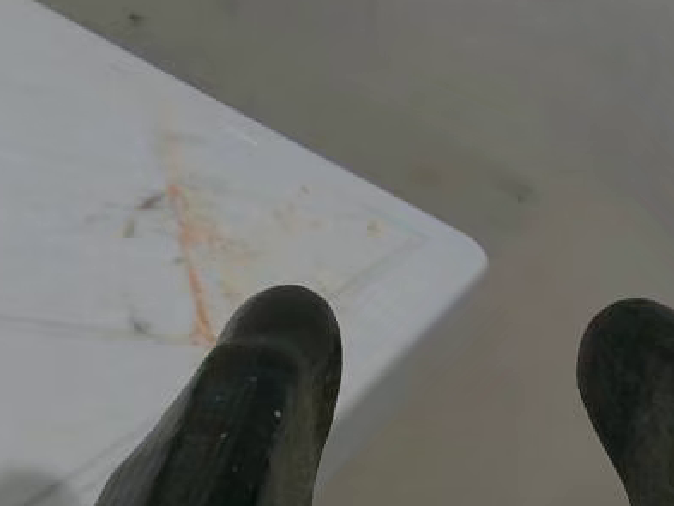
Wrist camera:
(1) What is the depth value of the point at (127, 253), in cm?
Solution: 25.9cm, roughly.
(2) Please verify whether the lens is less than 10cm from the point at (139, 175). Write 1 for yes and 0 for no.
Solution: 0
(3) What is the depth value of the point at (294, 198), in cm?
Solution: The camera is 31.3cm from the point at (294, 198).
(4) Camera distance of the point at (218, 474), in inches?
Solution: The depth is 2.4in.
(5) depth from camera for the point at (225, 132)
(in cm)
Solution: Estimated at 34.5cm.
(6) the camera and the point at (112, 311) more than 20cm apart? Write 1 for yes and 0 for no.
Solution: 1
